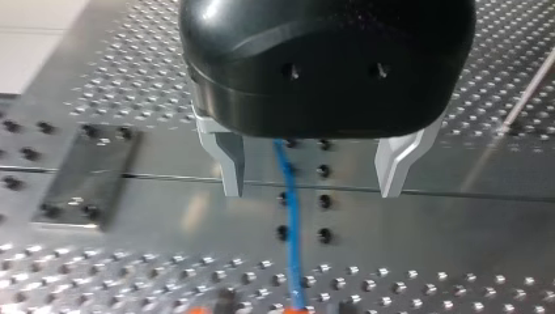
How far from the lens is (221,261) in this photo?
27.3 centimetres

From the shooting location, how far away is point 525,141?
1.163 ft

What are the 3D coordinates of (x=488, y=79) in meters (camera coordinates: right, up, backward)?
(0.212, 0.093, -0.409)

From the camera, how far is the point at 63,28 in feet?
5.195

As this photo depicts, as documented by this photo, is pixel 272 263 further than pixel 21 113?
No

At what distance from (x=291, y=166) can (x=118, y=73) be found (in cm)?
20.6

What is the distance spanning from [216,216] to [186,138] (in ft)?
0.283

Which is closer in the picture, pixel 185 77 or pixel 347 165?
pixel 347 165

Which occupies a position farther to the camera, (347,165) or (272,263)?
(347,165)

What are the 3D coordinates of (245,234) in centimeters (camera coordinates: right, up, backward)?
(-2.6, -4.7, -28.6)

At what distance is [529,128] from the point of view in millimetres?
365

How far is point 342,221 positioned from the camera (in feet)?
0.970

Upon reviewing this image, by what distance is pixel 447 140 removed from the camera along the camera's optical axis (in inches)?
13.88

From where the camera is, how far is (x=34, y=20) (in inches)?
61.46

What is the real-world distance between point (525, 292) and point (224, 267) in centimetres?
20.2

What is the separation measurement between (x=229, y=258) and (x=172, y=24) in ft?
0.999

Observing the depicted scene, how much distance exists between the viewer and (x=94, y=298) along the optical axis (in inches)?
9.99

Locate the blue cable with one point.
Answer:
(292, 216)
